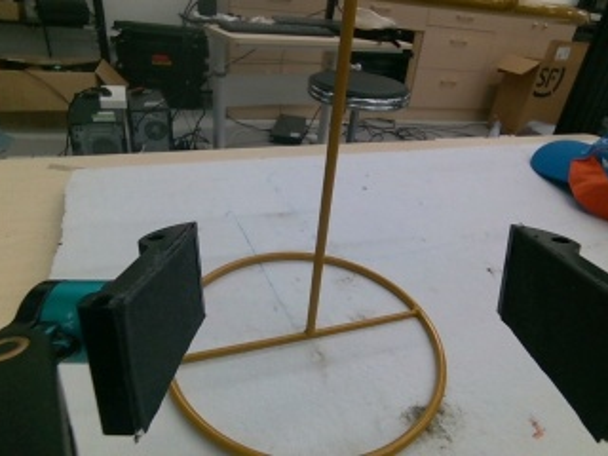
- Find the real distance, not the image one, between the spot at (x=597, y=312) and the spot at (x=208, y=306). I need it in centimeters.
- approximately 22.0 cm
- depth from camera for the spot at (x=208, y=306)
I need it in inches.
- approximately 10.2 in
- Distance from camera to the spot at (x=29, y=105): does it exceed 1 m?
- yes
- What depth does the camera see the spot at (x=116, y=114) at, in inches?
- approximately 57.1 in
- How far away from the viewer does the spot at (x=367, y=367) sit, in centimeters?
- approximately 22.7 cm
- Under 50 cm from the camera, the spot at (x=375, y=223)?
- yes
